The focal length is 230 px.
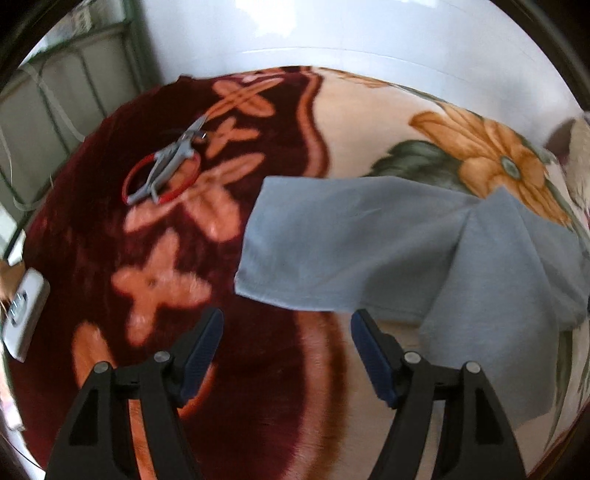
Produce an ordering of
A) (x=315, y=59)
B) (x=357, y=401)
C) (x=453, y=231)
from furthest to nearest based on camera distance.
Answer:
(x=315, y=59), (x=453, y=231), (x=357, y=401)

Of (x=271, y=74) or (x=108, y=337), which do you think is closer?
(x=108, y=337)

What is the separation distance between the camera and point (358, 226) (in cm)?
17.8

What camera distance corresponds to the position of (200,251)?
7.24 inches

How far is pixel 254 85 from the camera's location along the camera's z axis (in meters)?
0.353

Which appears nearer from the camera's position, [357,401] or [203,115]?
[357,401]

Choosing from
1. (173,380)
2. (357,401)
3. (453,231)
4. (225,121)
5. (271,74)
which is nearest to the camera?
(173,380)

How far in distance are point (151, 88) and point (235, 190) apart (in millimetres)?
616

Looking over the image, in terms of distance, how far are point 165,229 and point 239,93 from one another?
1.026ft

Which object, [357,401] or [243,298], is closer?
[357,401]

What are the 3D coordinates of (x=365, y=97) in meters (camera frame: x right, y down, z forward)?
(0.149, -0.288, 0.333)

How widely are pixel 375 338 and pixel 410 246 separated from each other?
0.107 m

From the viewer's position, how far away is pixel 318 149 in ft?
0.899

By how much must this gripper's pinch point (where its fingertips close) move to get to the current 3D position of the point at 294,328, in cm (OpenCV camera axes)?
(0.6, 1.6, 1.5)

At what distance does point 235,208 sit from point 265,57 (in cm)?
54.0

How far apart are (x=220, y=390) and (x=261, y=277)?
3.36 inches

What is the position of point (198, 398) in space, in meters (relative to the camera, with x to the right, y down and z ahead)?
(-0.056, 0.095, 0.116)

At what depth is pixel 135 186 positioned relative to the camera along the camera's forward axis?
0.230 m

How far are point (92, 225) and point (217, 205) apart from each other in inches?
6.18

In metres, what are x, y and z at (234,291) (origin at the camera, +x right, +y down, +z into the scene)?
(-0.038, 0.029, 0.163)

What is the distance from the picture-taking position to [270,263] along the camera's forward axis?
6.71 inches

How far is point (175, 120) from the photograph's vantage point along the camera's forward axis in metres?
0.314

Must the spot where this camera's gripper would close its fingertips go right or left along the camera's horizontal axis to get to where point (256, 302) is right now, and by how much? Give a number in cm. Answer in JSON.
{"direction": "left", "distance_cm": 2.1}

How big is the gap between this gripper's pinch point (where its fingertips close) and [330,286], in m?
0.041

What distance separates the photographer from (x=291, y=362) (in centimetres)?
13.1

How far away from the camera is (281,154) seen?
0.875 ft

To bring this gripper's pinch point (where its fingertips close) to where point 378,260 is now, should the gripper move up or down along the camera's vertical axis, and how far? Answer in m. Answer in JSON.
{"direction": "up", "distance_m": 0.028}
